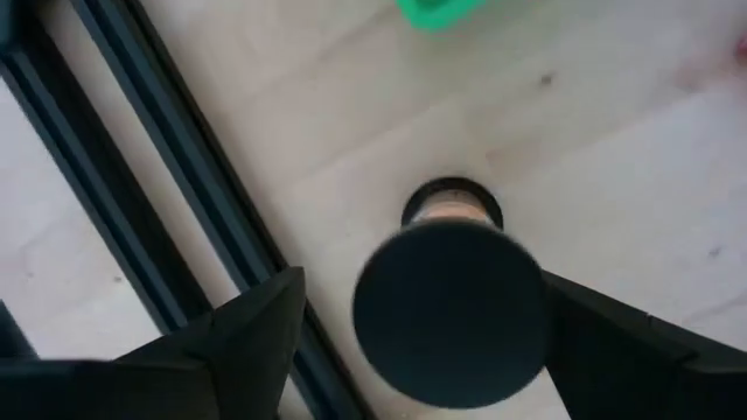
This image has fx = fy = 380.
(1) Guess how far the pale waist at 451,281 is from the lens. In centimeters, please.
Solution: 8.3cm
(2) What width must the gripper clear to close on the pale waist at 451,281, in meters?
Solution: 0.044m
